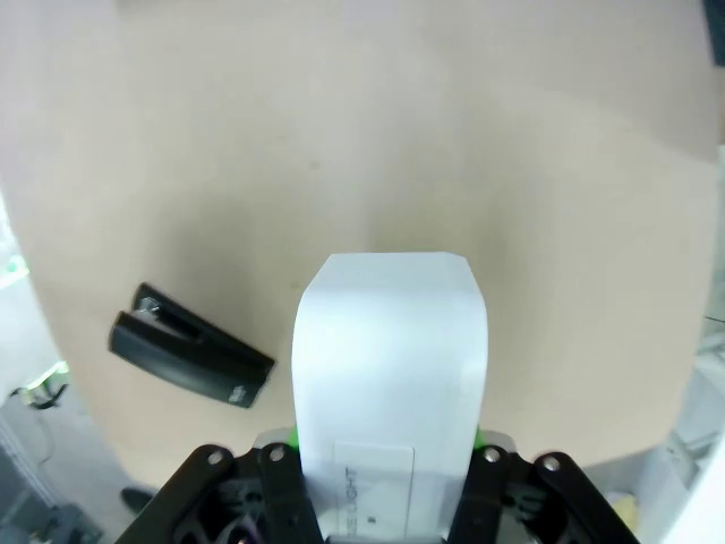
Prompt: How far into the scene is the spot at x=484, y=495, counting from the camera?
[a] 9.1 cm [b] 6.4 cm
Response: a

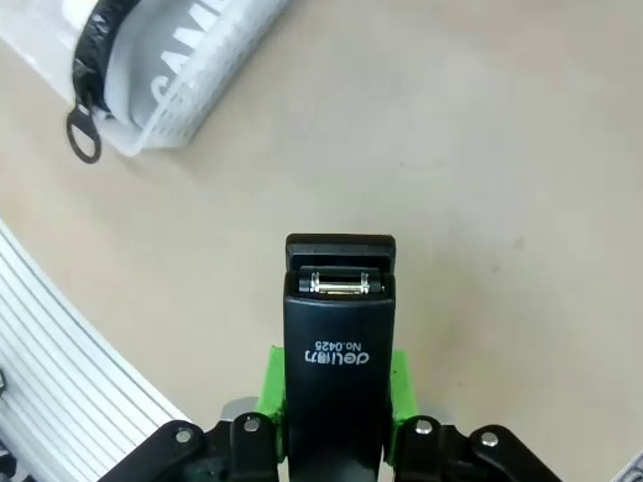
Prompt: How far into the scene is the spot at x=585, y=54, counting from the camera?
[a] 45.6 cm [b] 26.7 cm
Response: b

